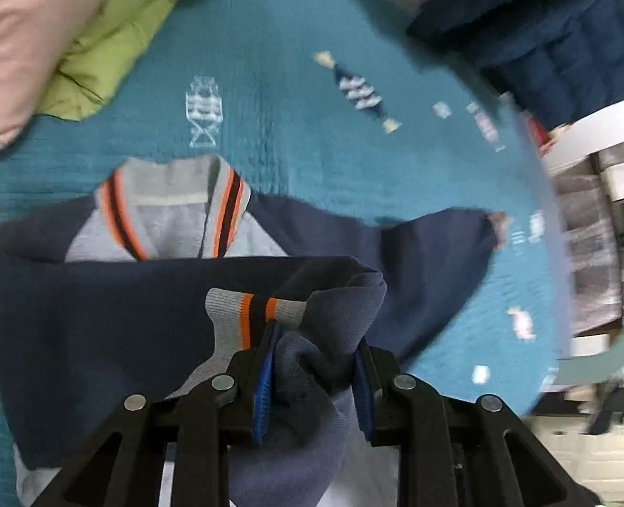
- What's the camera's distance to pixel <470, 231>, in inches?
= 17.6
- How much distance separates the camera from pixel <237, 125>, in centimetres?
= 28.5
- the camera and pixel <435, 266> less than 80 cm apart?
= yep
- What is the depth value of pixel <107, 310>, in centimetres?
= 18.6
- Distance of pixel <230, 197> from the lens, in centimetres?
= 25.6
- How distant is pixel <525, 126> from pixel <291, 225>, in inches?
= 40.4
